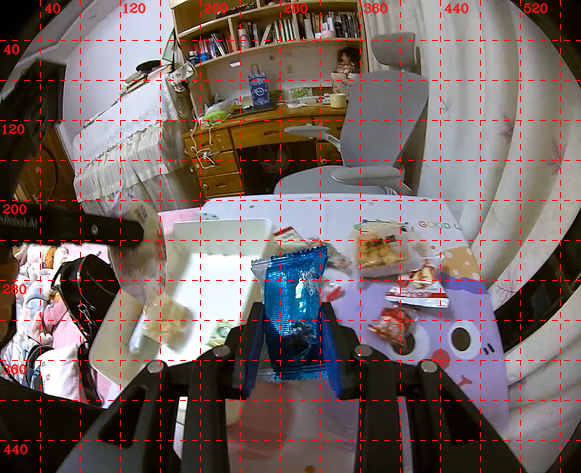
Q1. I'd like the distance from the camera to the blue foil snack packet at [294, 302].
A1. 5 in

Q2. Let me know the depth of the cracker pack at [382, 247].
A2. 13 in

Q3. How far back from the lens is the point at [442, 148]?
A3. 18 in

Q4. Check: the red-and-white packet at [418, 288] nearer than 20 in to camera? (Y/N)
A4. Y

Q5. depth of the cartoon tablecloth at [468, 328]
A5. 10 in

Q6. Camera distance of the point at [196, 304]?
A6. 14 in

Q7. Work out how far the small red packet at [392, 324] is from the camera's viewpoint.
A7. 10 in

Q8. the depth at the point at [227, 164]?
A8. 52 in

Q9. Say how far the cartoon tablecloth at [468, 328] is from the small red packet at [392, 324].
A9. 6 in

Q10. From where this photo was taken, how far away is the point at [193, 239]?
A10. 17 in

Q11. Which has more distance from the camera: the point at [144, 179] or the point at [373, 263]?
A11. the point at [144, 179]

